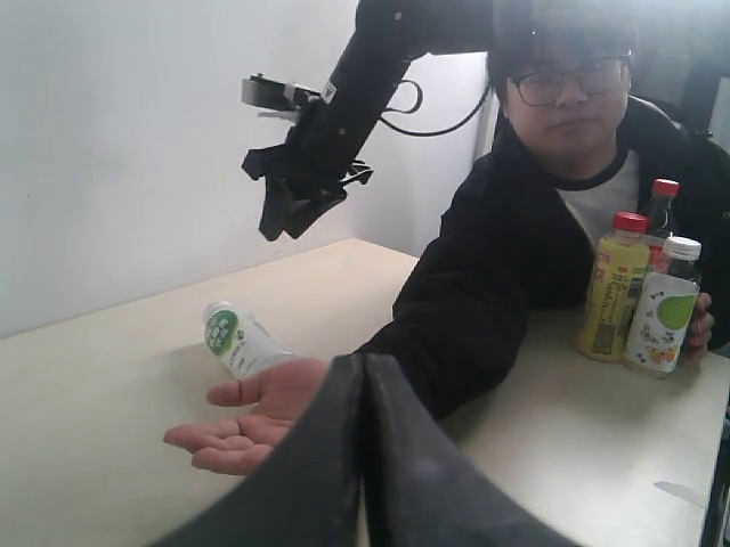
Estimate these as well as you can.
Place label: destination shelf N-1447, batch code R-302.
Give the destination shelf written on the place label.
The destination shelf is N-1447.
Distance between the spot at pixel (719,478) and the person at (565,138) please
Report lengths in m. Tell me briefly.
roughly 0.395 m
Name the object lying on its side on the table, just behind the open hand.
A white and green bottle
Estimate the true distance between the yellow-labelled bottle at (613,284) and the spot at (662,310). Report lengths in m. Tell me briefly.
Around 0.062 m.
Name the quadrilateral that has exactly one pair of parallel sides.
A trapezium (trapezoid)
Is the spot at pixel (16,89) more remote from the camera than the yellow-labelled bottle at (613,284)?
No
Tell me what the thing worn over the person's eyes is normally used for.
Helping someone see clearly
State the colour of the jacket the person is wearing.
The jacket is black.
